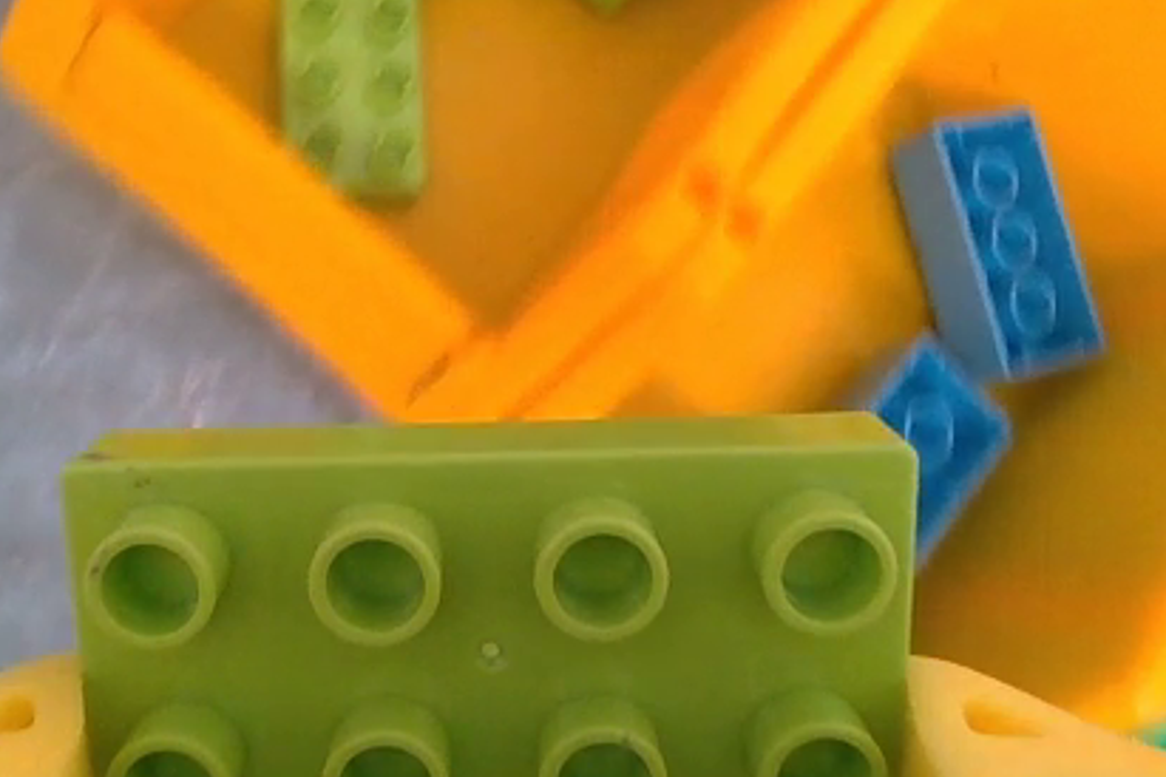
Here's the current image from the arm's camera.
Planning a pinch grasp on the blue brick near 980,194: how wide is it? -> 0.036 m
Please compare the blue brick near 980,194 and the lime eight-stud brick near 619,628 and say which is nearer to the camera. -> The lime eight-stud brick
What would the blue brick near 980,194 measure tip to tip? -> 0.066 m
